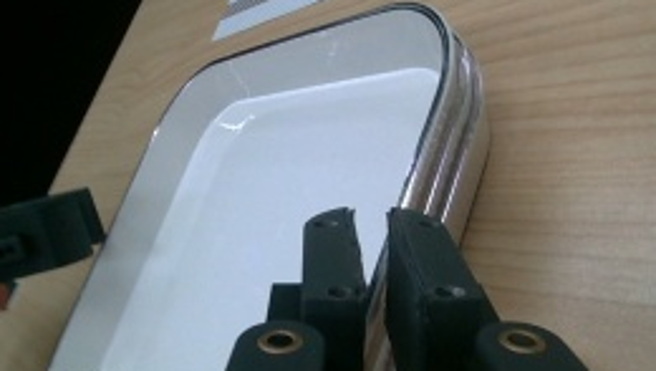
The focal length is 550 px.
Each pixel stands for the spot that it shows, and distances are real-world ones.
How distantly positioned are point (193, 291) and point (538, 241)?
129mm

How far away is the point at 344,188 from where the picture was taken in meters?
0.170

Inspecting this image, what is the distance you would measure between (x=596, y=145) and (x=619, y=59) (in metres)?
0.023

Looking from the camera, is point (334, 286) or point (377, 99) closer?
point (334, 286)

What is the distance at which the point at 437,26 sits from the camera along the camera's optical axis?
117 millimetres

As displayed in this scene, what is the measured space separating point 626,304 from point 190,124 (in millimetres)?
180

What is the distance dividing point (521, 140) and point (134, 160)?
246mm

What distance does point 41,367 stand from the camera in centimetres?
30.4

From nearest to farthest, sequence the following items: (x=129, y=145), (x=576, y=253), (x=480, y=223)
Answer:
(x=576, y=253)
(x=480, y=223)
(x=129, y=145)

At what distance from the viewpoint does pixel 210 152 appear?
0.234 metres

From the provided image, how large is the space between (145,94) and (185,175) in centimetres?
15.5

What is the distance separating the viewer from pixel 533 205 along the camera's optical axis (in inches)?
5.10

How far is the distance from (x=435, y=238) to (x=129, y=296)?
0.166 m

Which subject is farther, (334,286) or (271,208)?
(271,208)

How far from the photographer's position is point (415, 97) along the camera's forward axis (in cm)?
16.1

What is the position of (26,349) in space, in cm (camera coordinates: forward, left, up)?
(33.3, 18.8, -10.2)

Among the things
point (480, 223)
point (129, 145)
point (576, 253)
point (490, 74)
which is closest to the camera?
point (576, 253)

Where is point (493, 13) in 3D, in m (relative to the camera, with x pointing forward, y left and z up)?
(0.168, -0.049, 0.051)

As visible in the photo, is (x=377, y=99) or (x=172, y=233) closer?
(x=377, y=99)

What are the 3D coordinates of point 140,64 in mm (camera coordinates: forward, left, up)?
(404, 137, 88)

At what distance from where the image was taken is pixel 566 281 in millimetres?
116

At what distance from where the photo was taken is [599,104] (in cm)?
13.0

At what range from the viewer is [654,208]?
0.110 m
